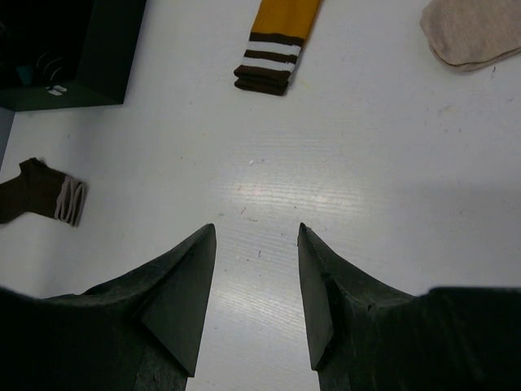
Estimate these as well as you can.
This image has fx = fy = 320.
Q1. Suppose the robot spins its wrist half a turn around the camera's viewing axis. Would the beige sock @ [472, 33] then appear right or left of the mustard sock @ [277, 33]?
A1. Left.

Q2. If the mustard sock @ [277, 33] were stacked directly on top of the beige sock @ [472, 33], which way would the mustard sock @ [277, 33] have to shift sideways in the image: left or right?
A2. Right.

